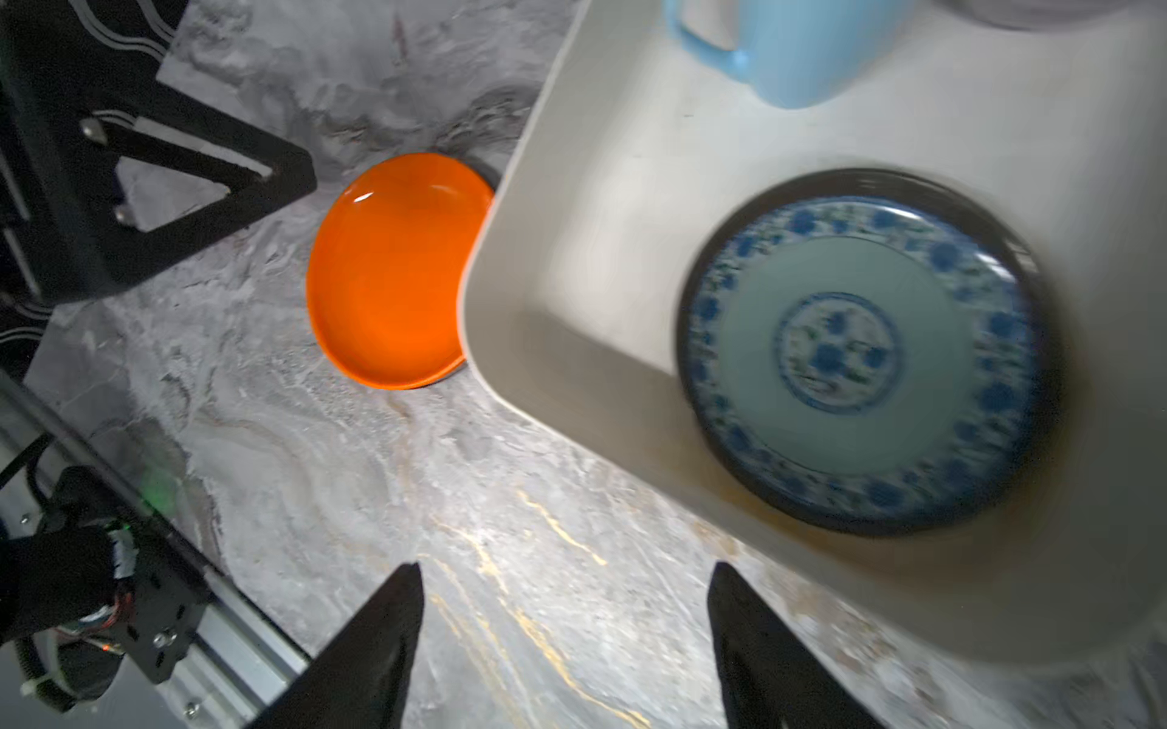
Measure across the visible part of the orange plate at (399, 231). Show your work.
Real size: about 15.2 cm
Edges: (373, 386), (413, 154)
Apparent size = sqrt((413 - 373)^2 + (386 - 154)^2) = 235 px
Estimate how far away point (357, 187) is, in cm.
29.4
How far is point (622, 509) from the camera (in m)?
0.234
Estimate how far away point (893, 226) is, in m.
0.194
